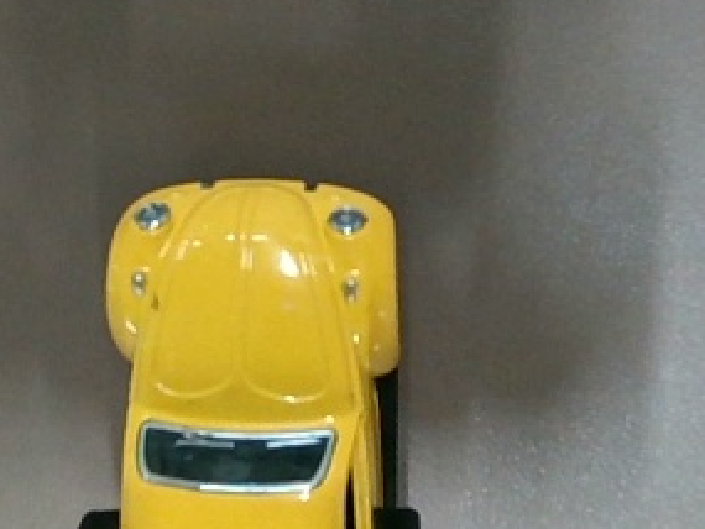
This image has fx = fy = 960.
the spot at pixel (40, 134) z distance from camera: 0.157 m
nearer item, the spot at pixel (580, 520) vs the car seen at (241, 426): the car seen at (241, 426)
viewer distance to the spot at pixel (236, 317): 0.132 m
